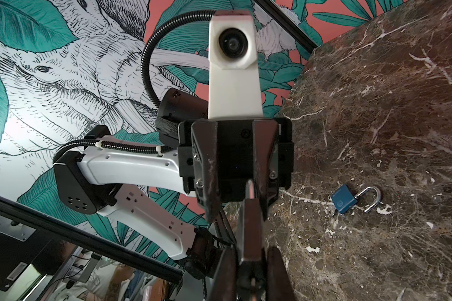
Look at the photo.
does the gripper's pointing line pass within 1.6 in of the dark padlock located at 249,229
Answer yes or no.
yes

